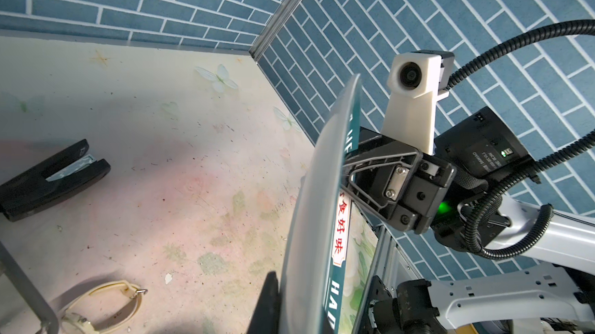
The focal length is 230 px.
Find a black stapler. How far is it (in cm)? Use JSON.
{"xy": [71, 169], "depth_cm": 27.8}
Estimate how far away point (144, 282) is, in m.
0.285
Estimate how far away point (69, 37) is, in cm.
37.9
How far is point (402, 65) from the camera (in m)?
0.186
